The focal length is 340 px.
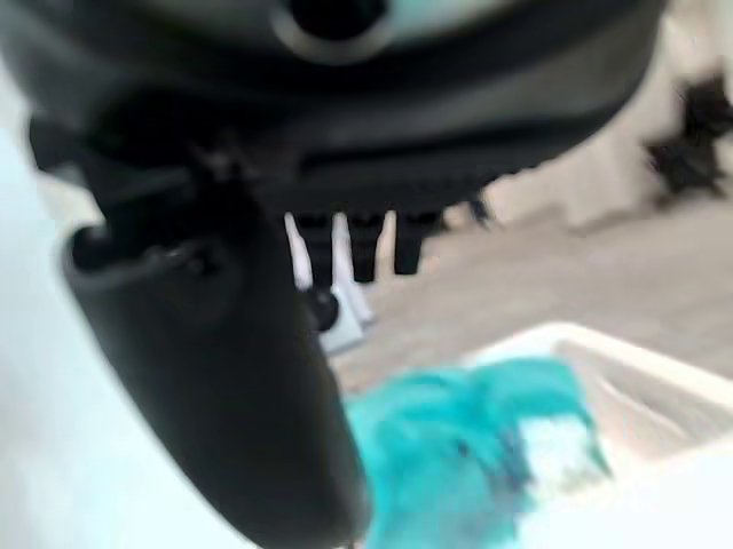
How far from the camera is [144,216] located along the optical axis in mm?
59

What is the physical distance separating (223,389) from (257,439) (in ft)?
0.050

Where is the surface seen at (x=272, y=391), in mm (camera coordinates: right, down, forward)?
(-20, 22, 72)

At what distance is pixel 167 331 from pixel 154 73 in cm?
3.9

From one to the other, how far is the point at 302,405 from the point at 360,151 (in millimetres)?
54

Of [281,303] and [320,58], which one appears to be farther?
[281,303]

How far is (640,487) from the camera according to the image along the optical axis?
0.686 ft

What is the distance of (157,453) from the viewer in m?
0.313

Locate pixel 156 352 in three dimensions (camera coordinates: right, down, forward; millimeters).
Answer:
(-38, 12, 62)

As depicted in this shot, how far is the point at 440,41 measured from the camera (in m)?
0.043

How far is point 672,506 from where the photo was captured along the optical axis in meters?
0.205

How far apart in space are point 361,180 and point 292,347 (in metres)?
0.035

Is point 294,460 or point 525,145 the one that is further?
point 294,460

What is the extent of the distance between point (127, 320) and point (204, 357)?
0.046 feet

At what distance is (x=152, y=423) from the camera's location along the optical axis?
0.073m

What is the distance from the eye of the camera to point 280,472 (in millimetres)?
79

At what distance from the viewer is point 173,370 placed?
0.064m

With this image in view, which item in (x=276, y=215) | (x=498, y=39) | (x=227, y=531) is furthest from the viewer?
(x=227, y=531)

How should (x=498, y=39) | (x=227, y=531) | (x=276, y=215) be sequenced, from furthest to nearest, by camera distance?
(x=227, y=531) → (x=276, y=215) → (x=498, y=39)

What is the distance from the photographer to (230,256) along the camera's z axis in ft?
0.201

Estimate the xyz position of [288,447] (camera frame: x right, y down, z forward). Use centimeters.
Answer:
(-1.7, 3.6, 7.8)

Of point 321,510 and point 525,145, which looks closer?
point 525,145

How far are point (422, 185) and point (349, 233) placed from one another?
0.153ft
